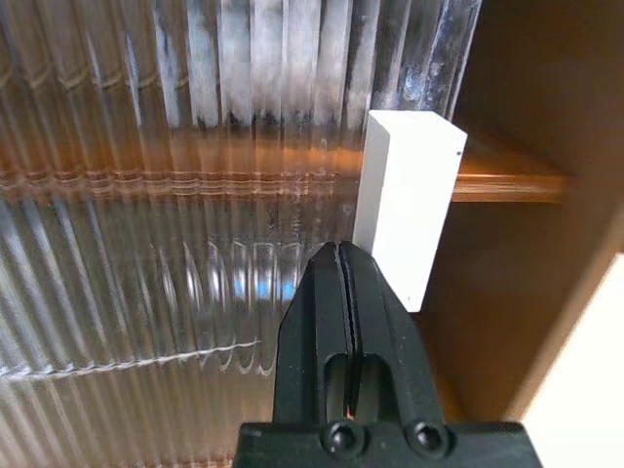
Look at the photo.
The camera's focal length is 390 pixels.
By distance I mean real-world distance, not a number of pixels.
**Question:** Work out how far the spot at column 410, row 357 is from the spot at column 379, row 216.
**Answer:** 35 mm

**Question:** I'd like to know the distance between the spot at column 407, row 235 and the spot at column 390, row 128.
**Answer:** 27 mm

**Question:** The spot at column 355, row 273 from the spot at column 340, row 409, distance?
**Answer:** 28 mm

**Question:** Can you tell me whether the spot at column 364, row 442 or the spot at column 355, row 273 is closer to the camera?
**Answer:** the spot at column 364, row 442

